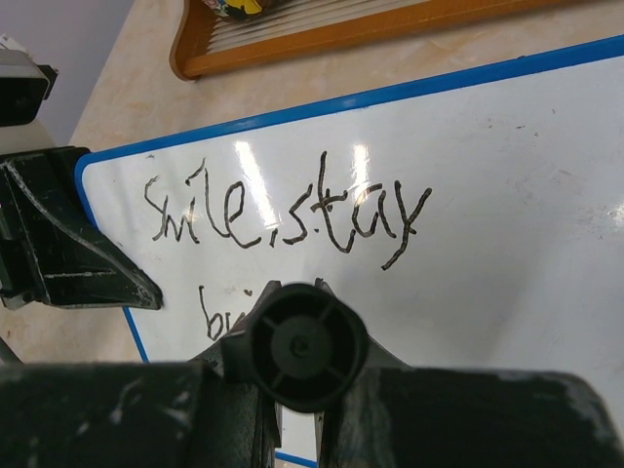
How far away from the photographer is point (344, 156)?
160 millimetres

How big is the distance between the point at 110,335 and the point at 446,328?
0.39 m

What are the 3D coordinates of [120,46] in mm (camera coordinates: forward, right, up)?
(609, -309, 308)

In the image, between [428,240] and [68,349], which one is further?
[68,349]

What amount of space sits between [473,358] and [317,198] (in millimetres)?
98

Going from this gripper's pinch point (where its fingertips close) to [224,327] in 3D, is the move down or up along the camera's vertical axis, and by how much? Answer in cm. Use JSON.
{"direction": "down", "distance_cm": 3.4}

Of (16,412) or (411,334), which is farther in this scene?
(411,334)

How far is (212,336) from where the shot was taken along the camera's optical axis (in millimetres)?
240

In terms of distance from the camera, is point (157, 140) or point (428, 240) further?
point (157, 140)

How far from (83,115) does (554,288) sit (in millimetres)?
693

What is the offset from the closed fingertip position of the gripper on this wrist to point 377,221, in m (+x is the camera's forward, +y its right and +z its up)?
(0.014, 0.032, 0.027)

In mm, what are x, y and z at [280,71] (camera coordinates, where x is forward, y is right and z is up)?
(398, -33, 174)

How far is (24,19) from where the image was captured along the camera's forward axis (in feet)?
1.86

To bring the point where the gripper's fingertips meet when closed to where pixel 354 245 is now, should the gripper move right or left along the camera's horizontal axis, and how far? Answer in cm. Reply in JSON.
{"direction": "right", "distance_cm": 2.3}

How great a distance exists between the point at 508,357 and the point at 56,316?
528 mm

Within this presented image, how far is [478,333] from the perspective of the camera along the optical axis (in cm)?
16.1

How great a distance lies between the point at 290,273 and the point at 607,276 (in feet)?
0.43

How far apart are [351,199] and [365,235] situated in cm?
1.7

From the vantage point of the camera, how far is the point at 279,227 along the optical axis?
189 mm

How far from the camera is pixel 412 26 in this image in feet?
1.00

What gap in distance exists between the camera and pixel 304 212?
0.18m

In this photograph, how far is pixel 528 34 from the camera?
0.901 ft

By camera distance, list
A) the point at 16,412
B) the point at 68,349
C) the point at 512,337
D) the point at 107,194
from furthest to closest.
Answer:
the point at 68,349, the point at 107,194, the point at 512,337, the point at 16,412

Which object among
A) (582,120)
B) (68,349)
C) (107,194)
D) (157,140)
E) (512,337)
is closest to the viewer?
(582,120)

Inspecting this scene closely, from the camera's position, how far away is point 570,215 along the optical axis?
12.9 centimetres

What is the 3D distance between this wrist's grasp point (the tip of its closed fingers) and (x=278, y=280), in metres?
0.05

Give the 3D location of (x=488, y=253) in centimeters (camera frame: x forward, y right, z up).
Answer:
(14.6, 6.8, -0.6)
